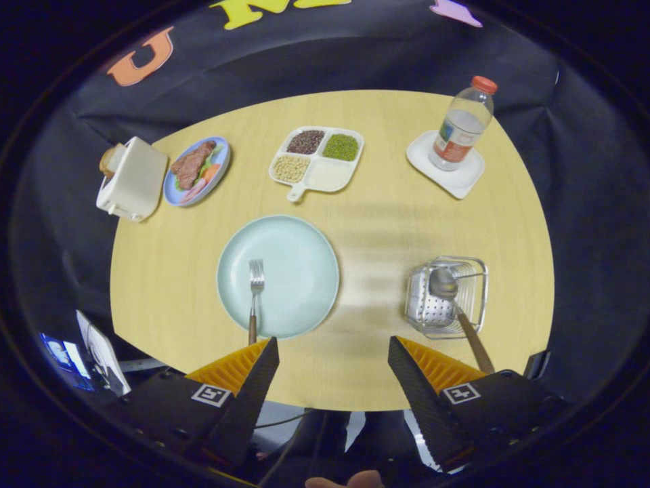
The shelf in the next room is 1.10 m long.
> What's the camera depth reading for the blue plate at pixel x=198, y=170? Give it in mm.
410
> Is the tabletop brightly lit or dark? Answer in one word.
Bright
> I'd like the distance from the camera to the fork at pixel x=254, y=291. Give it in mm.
327
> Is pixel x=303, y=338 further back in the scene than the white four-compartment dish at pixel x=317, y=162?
No.
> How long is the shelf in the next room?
1.10 m
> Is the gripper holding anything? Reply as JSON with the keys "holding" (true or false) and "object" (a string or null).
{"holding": false, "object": null}
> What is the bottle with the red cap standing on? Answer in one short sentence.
The bottle is standing on a white plate.
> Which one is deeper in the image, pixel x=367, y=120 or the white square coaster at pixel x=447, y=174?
pixel x=367, y=120
